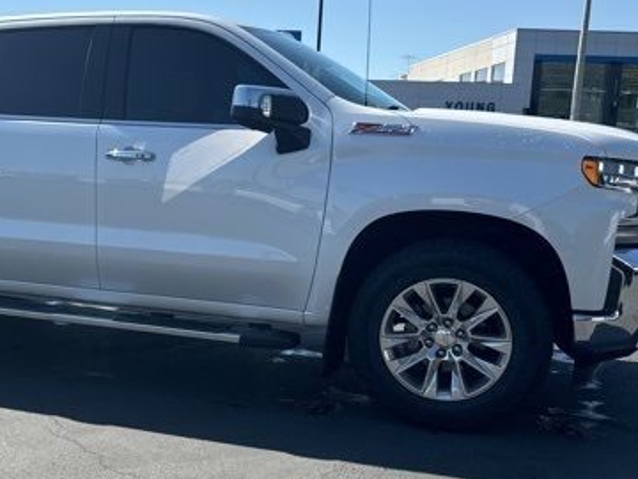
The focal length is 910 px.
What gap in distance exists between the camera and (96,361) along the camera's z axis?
5934mm

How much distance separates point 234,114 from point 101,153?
3.12ft

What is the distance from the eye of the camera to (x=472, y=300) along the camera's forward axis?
4743 mm

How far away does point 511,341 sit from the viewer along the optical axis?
4648mm

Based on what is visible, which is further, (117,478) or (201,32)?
(201,32)

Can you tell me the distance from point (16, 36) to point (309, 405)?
291cm

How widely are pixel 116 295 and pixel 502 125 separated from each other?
2.34 meters

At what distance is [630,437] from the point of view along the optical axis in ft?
16.1

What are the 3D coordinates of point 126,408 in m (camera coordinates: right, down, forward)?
(-1.07, 0.94, 4.92)

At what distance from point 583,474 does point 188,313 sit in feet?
7.41

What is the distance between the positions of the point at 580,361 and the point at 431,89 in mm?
42993

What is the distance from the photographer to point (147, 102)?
5205 mm

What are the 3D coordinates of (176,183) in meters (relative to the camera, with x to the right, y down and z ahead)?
(-0.79, -0.31, 4.98)

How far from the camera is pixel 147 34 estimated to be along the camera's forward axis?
17.4 feet

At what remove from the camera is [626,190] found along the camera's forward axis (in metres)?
4.54

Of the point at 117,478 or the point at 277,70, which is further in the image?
the point at 277,70

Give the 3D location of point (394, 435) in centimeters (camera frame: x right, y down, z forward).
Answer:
(39, 101, 470)

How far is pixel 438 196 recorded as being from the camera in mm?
4608

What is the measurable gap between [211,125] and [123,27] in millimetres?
907

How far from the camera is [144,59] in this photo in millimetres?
5292
